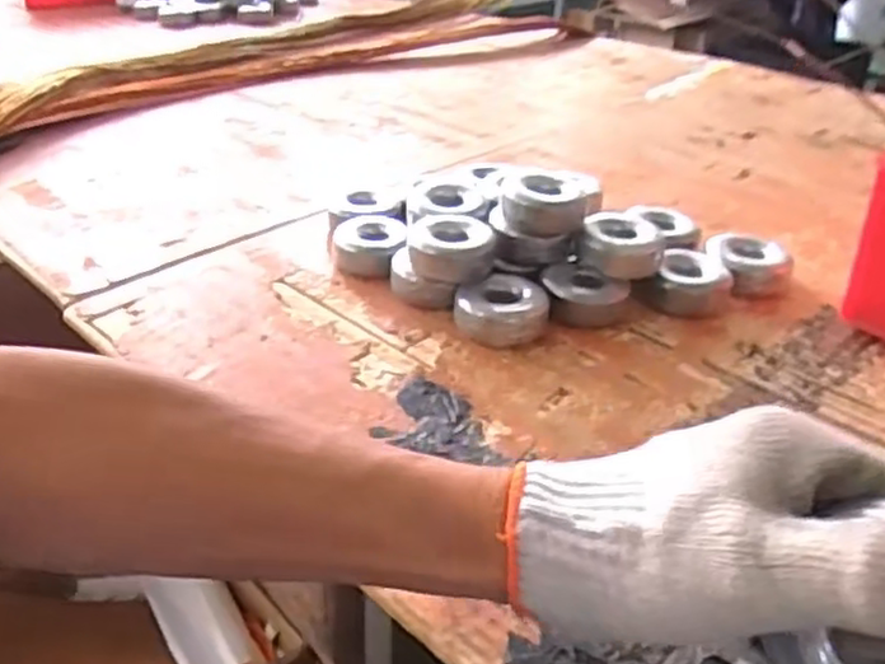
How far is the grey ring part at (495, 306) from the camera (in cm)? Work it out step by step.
Opposite edges: (452, 310), (549, 310)
True size ≈ 7.9 cm
Size in the image = 549 - 452 = 97 px
Focal length ≈ 840 px
Distance from the camera = focal length * true size / size in the image = 840 * 7.9 / 97 = 68.4 cm
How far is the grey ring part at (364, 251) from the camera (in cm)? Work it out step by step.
Opposite edges: (330, 242), (405, 242)
True size ≈ 7.0 cm
Size in the image = 405 - 330 = 75 px
Distance from the camera = focal length * true size / size in the image = 840 * 7.0 / 75 = 78.4 cm
